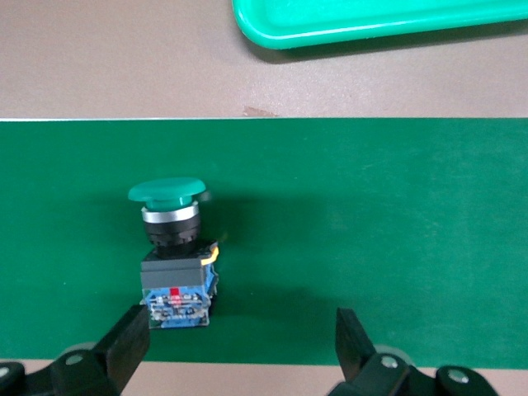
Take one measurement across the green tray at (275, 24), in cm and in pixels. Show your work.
Actual span ≈ 16.0 cm
Opposite edges: (238, 24), (480, 24)
Span in pixels = 480 - 238 = 242 px
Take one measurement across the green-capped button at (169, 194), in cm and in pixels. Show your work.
Actual span ≈ 3.8 cm
Opposite edges: (129, 198), (203, 191)
Span in pixels = √((203 - 129)² + (198 - 191)²) = 74 px
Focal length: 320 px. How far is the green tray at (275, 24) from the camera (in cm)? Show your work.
Distance from the camera = focal length × actual span / span in pixels = 320 × 16.0 / 242 = 21.2 cm
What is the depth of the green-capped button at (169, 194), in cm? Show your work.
Distance from the camera = focal length × actual span / span in pixels = 320 × 3.8 / 74 = 16.4 cm
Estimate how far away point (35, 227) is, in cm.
18.5
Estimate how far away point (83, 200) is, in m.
0.18
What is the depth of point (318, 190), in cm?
17.9
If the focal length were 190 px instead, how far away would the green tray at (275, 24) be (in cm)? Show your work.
Distance from the camera = focal length × actual span / span in pixels = 190 × 16.0 / 242 = 12.6 cm
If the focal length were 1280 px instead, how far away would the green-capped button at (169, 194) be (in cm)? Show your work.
Distance from the camera = focal length × actual span / span in pixels = 1280 × 3.8 / 74 = 65.7 cm
